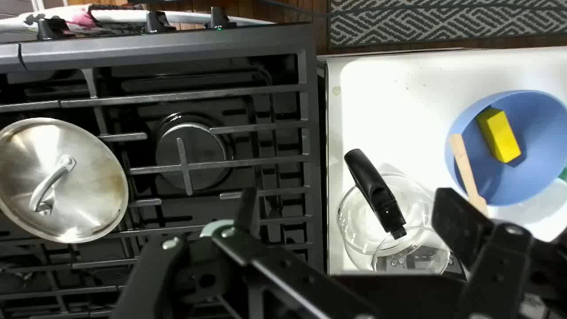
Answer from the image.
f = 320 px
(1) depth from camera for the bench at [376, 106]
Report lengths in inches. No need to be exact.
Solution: Its depth is about 19 in.
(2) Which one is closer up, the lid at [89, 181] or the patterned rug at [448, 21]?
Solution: Closer: the lid
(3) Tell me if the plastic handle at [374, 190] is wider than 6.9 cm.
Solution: Nope.
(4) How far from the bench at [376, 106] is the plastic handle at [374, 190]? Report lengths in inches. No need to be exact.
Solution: Estimated: 6 in.
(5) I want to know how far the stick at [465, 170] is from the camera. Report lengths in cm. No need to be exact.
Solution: It's about 46 cm away.
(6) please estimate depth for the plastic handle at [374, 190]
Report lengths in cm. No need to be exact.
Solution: Maybe 40 cm.
